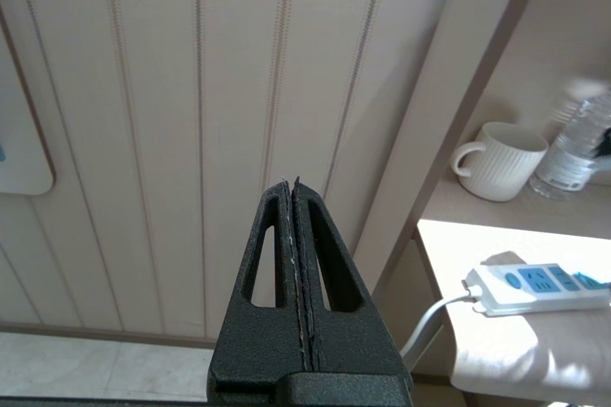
(1) If a spotlight crossed the photo starting at the left edge, would it light the white mug before or after lighting the centre?
A: before
B: after
Solution: B
(2) If this image were a map with north pointing down, which of the white mug or the power strip would lie further north?
A: the power strip
B: the white mug
Solution: A
